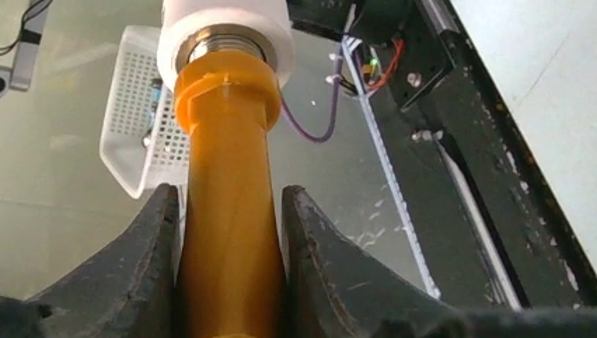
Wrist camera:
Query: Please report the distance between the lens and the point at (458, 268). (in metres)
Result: approx. 0.532 m
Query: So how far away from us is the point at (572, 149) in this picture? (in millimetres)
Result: approx. 466 mm
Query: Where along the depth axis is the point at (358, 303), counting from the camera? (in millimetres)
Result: approx. 78 mm
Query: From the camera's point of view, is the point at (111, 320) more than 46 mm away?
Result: yes
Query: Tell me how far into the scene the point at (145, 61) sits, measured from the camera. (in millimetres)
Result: approx. 1134 mm
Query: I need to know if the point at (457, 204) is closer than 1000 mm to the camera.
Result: yes
